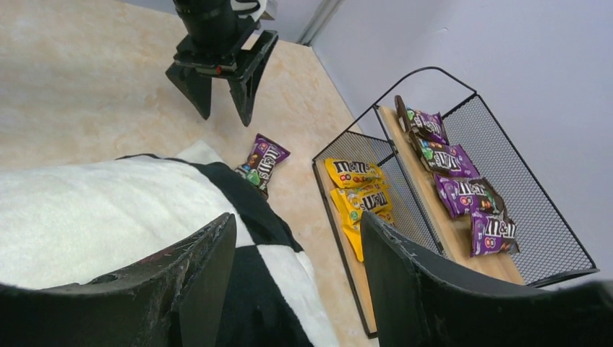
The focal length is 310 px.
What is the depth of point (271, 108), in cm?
58.5
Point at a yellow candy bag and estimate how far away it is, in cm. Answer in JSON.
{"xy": [352, 173], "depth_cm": 56.1}
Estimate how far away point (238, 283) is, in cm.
19.6
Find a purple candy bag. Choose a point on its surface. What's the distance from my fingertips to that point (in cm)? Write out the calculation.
Where the fingertips would meet: at (298, 218), depth ≈ 14.9 cm
Purple candy bag: at (492, 228), depth ≈ 38.1 cm
Ahead = object depth - fingertip depth = 38.1 - 14.9 = 23.2 cm
Right of the fingertips ≈ 23.3 cm
Down from the fingertips ≈ 4.4 cm
Total distance = √(ahead² + right² + down²) = √(23.2² + 23.3² + 4.4²) = 33.2 cm
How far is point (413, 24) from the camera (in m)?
0.653
